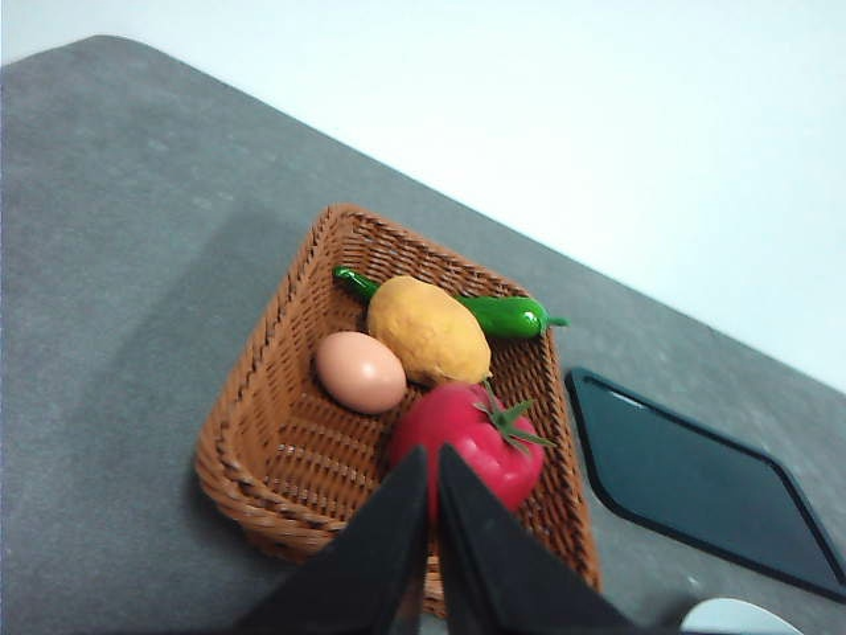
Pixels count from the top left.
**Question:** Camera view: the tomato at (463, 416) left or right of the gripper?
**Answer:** right

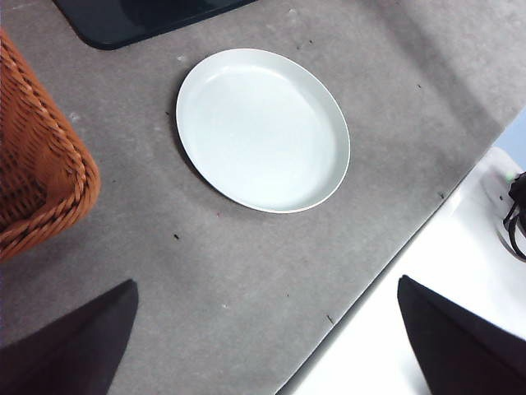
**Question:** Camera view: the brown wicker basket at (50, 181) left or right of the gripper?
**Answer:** left

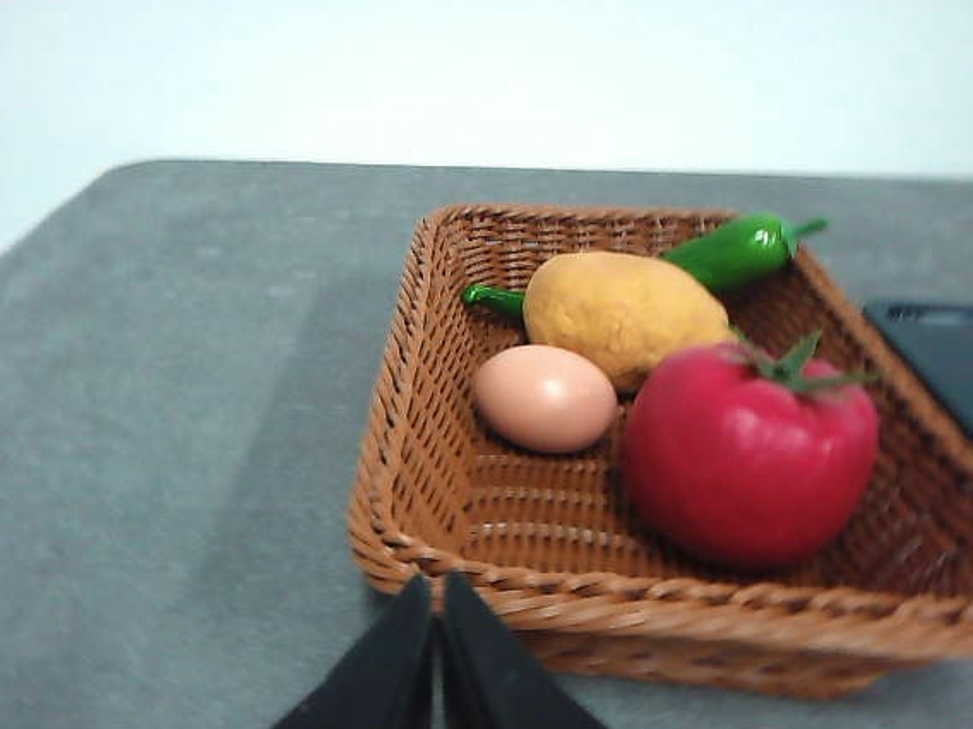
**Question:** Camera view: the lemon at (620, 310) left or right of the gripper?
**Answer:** right

